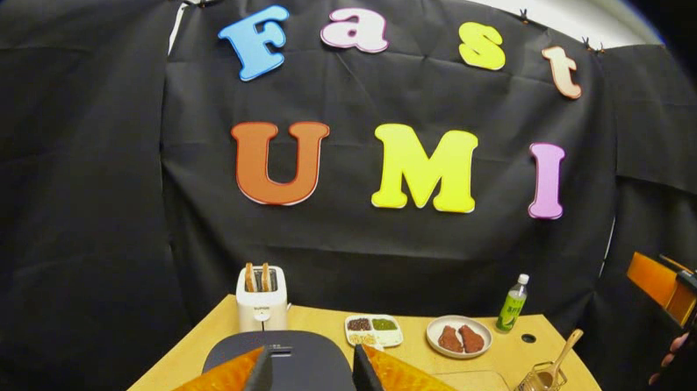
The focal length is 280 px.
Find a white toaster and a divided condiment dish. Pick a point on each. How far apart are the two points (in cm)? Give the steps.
White toaster: pixel (262, 299), depth ≈ 56.4 cm
Divided condiment dish: pixel (374, 330), depth ≈ 67.3 cm
Gap in the image plane ≈ 29.5 cm
Depth gap = 67.3 - 56.4 = 10.9 cm
Distance = sqrt(gap in the image plane^2 + depth gap^2) = sqrt(29.5^2 + 10.9^2) = 31.4 cm
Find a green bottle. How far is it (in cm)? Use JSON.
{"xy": [512, 303], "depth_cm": 58.8}
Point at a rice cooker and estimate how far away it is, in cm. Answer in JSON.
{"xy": [298, 372], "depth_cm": 31.9}
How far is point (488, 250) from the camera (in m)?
0.794
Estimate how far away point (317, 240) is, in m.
0.860
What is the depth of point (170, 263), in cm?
87.4
